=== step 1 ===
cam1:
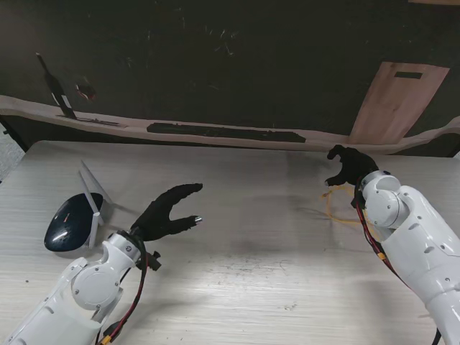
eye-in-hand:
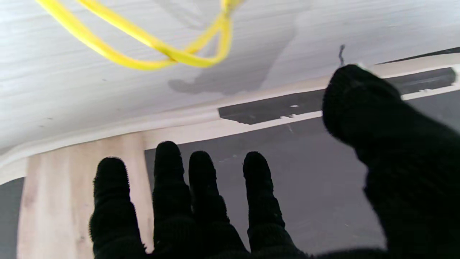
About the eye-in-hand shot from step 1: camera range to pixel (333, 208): 37.7 centimetres
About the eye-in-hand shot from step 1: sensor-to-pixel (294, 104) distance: 41.9 centimetres
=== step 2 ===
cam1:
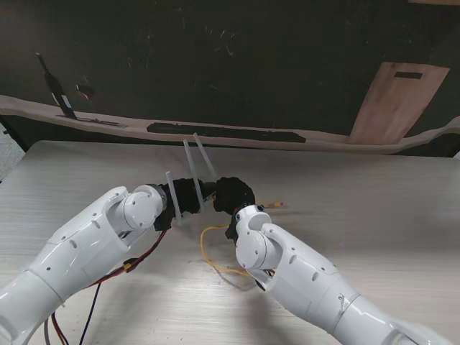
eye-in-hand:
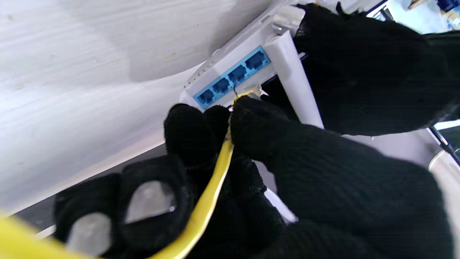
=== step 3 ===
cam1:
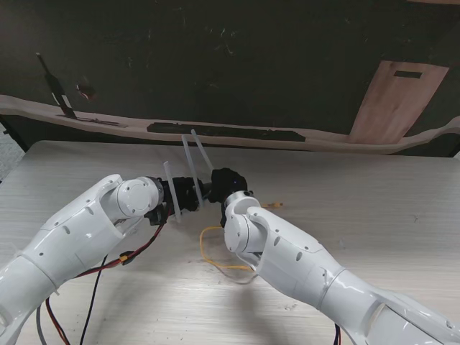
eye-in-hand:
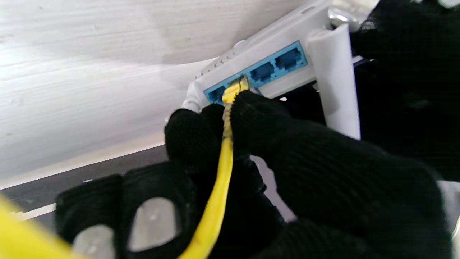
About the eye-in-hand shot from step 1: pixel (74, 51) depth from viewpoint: 17.1 centimetres
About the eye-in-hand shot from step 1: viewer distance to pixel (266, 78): 33.8 centimetres
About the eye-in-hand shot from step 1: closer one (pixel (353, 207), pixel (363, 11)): pixel (363, 11)
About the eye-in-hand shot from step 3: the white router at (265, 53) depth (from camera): 11.4 centimetres
